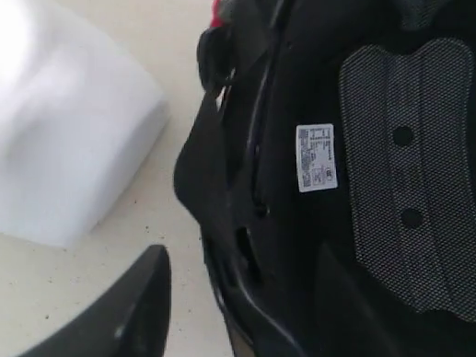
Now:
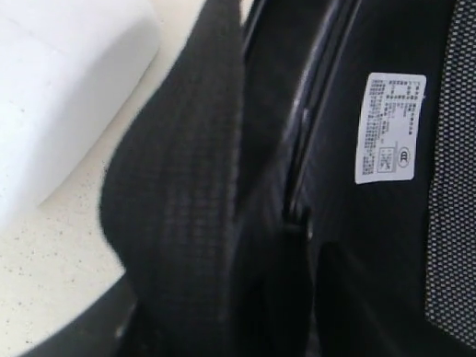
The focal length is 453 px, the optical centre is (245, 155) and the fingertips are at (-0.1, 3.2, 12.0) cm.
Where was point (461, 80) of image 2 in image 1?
[353, 123]
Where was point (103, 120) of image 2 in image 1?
[135, 168]
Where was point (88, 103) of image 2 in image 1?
[130, 155]
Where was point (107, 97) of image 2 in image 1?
[139, 151]
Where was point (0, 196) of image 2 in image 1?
[77, 218]
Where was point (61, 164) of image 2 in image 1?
[110, 198]
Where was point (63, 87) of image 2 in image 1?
[119, 144]
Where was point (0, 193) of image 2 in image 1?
[77, 216]
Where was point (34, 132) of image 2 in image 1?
[100, 174]
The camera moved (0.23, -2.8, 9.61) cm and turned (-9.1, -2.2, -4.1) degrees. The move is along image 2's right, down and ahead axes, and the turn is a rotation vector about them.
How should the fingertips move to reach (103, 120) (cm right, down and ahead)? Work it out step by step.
Match in image 1: (135, 168)
Lens distortion: small
Corrected for the turn = (135, 168) rotated by (9.1, 2.2, 4.1) degrees = (154, 89)
Shift in x = 154 − 103 = 51 px
Pixels from centre = 154 − 245 = -91 px
Depth = (focal length × move right − pixels from centre × move ahead) / shift = (453 × 0.23 − (-91) × 9.61) / 51 = (104.19 − (-874.51)) / 51 = 978.7 / 51 = 19.2 cm
Right of the camera = (x − centre x) × depth / focal length = (103 − 245) × 19.2 / 453 = -6.0 cm
Down from the camera = (y − centre y) × depth / focal length = (120 − 155) × 19.2 / 453 = -1.5 cm
From the fingertips = (right, down, depth) − fingertips = (-6.0, -1.5, 19.2) − (-0.1, 3.2, 12.0) = (-5.9, -4.7, 7.2) cm
Would the fingertips close on that exact spot? no
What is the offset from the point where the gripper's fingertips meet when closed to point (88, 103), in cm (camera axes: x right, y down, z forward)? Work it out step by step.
Match in image 1: (130, 155)
Lens distortion: small
Corrected for the turn = (130, 155) rotated by (9.1, 2.2, 4.1) degrees = (150, 75)
Shift in x = 150 − 88 = 62 px
Pixels from centre = 150 − 245 = -95 px
Depth = (focal length × move right − pixels from centre × move ahead) / shift = (453 × 0.23 − (-95) × 9.61) / 62 = (104.19 − (-912.95)) / 62 = 1017.14 / 62 = 16.4 cm
Right of the camera = (x − centre x) × depth / focal length = (88 − 245) × 16.4 / 453 = -5.7 cm
Down from the camera = (y − centre y) × depth / focal length = (103 − 155) × 16.4 / 453 = -1.9 cm
From the fingertips = (right, down, depth) − fingertips = (-5.7, -1.9, 16.4) − (-0.1, 3.2, 12.0) = (-5.6, -5.1, 4.4) cm
Would the fingertips close on that exact spot? no
